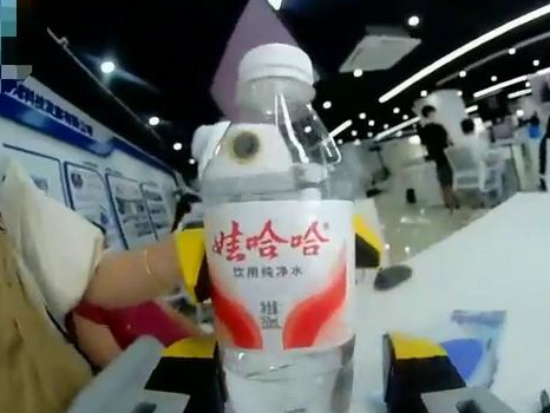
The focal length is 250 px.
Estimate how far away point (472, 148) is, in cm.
221.8
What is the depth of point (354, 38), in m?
2.437
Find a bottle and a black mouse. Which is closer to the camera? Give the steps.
Bottle: at (277, 191), depth ≈ 7.2 cm
Black mouse: at (390, 276), depth ≈ 54.5 cm
Comparison: 7.2 < 54.5
Answer: bottle
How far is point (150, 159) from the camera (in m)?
3.378
